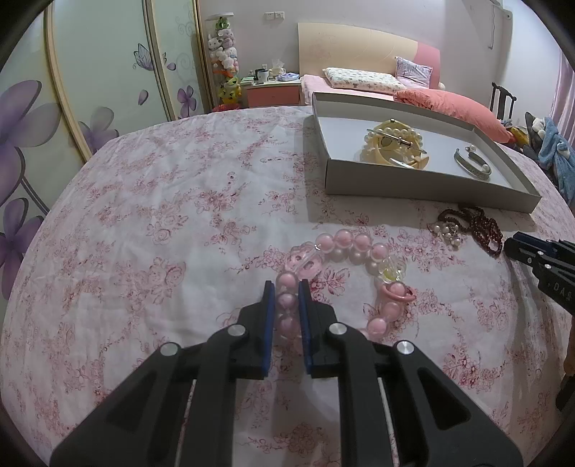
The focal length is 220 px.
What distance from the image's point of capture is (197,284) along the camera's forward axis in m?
0.134

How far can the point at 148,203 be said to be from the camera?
0.619 feet

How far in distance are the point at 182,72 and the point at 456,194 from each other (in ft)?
5.979

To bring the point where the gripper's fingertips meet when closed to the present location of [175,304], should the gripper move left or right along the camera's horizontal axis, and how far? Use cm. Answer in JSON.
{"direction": "left", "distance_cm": 7.1}

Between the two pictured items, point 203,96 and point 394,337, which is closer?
point 394,337

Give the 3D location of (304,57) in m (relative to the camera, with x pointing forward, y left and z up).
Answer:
(1.515, -0.160, 1.592)

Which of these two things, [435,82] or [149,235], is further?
[435,82]

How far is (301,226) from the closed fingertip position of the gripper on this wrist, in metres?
0.053

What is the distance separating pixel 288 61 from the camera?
1.587 meters

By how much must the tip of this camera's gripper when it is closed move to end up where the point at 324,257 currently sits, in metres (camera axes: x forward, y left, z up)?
(0.012, -0.025, 0.020)

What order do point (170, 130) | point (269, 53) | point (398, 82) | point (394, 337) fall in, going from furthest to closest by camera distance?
point (269, 53) > point (398, 82) > point (170, 130) > point (394, 337)

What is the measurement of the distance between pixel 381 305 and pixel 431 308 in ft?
0.125

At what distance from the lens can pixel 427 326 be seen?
109mm

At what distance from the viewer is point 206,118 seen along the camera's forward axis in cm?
32.9

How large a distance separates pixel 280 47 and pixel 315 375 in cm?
225.8

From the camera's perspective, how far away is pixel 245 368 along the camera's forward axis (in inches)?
2.39

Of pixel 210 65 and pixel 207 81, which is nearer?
pixel 210 65

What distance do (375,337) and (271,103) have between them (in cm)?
193.1

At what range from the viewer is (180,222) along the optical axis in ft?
0.559

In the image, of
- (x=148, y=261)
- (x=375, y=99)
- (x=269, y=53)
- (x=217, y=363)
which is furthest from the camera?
(x=269, y=53)

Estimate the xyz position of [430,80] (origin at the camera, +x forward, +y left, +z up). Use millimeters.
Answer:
(1475, -1470, 1572)

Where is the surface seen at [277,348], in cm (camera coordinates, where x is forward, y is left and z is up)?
(10.8, 0.5, -6.2)

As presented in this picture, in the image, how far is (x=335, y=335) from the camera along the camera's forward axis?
0.231 ft

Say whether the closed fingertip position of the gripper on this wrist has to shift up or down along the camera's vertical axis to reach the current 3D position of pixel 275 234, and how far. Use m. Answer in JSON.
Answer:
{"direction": "up", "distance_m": 0.035}

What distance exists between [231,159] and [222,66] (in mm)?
1908

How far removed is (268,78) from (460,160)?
73.68 inches

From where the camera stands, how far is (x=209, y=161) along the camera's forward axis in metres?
0.228
